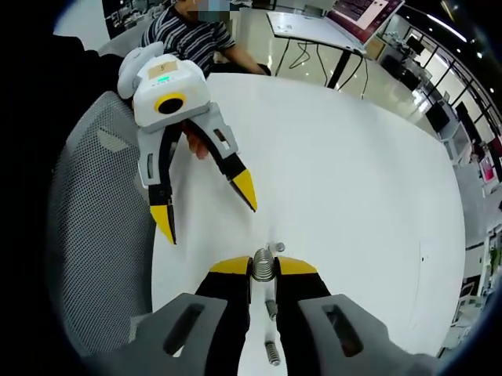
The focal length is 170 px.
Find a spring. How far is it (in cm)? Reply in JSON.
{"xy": [263, 273], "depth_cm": 10.0}
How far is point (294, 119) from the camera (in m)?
0.329
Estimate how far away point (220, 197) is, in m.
0.253
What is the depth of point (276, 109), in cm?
33.7
